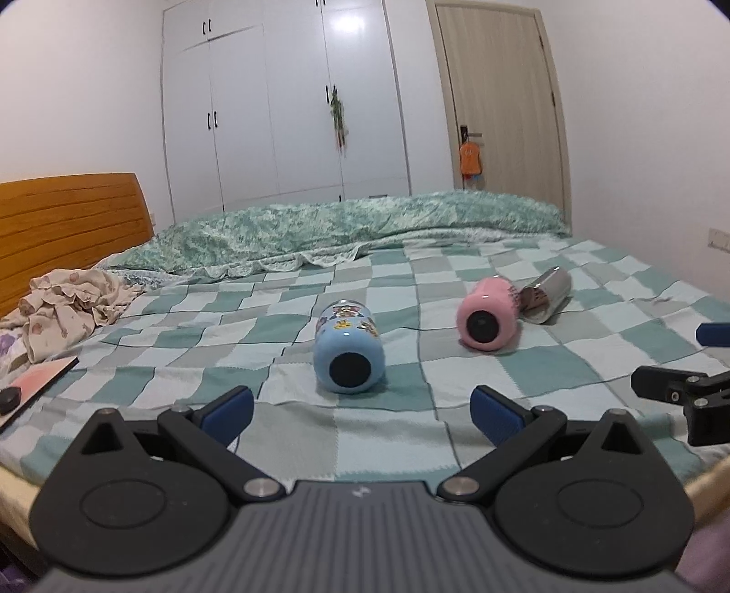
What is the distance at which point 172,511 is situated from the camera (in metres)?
0.05

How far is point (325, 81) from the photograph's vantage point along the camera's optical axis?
1906 millimetres

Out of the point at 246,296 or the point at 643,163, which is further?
the point at 643,163

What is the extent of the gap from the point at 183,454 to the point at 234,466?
19 millimetres

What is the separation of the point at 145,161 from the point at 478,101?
230.1cm

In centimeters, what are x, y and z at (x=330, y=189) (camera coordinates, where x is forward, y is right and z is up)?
(215.0, -22.9, 76.2)

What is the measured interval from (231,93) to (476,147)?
5.663 ft

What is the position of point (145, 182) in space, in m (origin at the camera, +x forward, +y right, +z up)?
(1.839, -1.473, 0.824)

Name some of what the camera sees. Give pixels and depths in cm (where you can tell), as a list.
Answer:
- pink book (39,376)
- silver steel cup (547,294): 47.5 cm

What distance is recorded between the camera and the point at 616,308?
471 mm

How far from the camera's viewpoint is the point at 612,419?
78mm

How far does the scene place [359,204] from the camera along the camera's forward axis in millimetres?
1173

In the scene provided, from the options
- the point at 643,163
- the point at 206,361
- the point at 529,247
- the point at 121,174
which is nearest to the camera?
the point at 206,361

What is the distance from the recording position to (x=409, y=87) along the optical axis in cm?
192.0

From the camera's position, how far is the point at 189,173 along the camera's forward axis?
2.11 meters

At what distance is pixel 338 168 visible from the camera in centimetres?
210.6

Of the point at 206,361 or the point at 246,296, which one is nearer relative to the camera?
the point at 206,361

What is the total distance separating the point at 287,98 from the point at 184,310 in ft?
6.03
